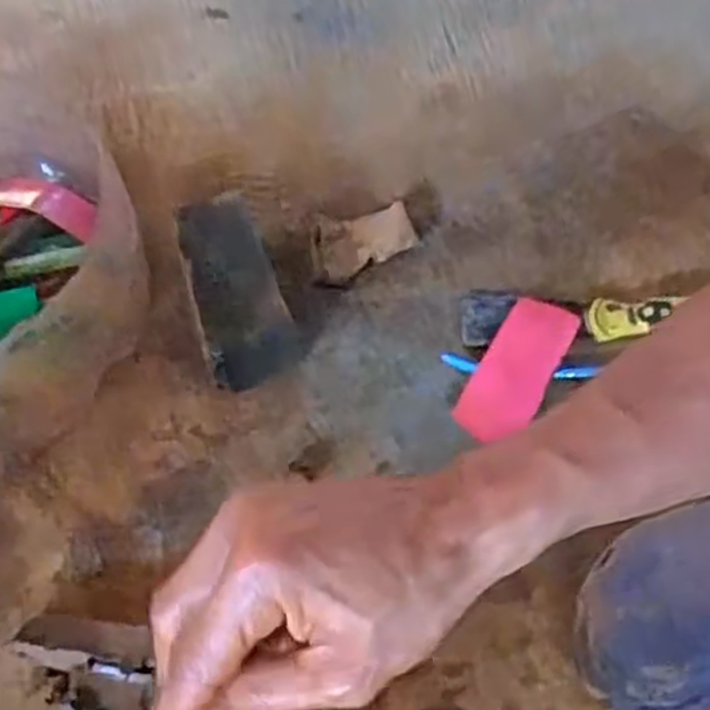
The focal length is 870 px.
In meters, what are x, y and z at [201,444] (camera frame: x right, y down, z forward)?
(-0.099, 0.058, 0.558)

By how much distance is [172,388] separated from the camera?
1.926ft

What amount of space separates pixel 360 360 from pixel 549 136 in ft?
0.744

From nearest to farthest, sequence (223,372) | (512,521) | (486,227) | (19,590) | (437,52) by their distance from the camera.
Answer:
(512,521) < (19,590) < (223,372) < (486,227) < (437,52)

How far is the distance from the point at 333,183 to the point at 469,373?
17.8cm

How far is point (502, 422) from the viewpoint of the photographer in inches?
21.13

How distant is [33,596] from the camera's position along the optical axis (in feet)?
1.660

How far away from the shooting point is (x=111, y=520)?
1.751 ft

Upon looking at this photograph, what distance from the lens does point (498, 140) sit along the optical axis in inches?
25.91

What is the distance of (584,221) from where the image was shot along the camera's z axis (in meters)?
0.635

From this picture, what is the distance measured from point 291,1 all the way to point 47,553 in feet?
1.625

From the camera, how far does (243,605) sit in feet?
0.963

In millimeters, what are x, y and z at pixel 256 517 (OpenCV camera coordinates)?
(-35, 58, 308)

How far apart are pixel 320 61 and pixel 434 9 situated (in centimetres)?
14.5

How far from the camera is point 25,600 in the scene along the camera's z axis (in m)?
0.506

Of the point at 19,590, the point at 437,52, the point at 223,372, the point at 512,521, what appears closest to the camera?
the point at 512,521

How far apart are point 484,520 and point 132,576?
27.2 cm

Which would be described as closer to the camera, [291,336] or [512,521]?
[512,521]

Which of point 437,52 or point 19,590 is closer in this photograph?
point 19,590

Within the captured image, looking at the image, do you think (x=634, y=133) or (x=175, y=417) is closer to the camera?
(x=175, y=417)

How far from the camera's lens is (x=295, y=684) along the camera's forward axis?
30.4 centimetres

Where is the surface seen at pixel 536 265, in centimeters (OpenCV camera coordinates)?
(12.6, -6.0, 62.1)

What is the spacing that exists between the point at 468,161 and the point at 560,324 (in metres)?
0.155
